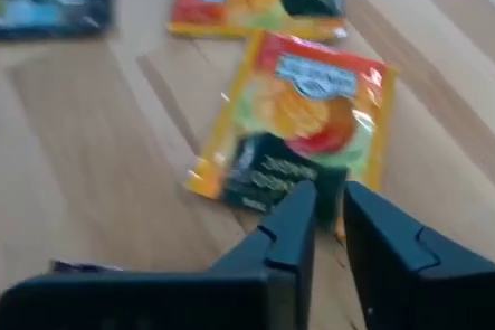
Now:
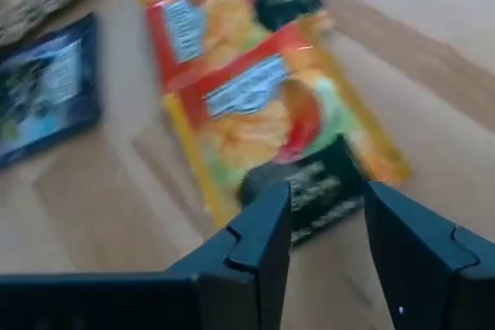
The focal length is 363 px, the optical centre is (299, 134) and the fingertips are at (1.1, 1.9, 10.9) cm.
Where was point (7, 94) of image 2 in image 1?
out of view
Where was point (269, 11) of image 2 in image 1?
out of view
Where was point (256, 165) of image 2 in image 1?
[273, 133]
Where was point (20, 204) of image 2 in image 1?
out of view
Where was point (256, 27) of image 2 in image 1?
[279, 4]
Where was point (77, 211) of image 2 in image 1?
[64, 111]
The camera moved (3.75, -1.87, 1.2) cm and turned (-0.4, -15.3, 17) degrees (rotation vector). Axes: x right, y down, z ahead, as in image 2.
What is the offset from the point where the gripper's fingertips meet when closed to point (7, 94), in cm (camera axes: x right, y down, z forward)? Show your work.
Same point in image 1: out of view, so can't triangulate
Depth ≈ 16.9 cm
Right of the camera ≈ -13.8 cm
Down from the camera ≈ -1.9 cm
From the fingertips = (right, down, depth) - fingertips = (-13.8, -1.9, 16.9) - (1.1, 1.9, 10.9) = (-14.9, -3.8, 6.0) cm
If I closed now, would that point be between the fingertips? no
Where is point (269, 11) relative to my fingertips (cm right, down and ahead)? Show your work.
Same point in image 1: out of view, so can't triangulate
Depth ≈ 14.9 cm
Right of the camera = (x - centre x) × depth / focal length = (269 - 299) × 14.9 / 363 = -1.2 cm
Down from the camera = (y - centre y) × depth / focal length = (11 - 134) × 14.9 / 363 = -5.0 cm
From the fingertips = (right, down, depth) - fingertips = (-1.2, -5.0, 14.9) - (1.1, 1.9, 10.9) = (-2.3, -6.9, 4.0) cm
If I closed now, would that point be between the fingertips? no
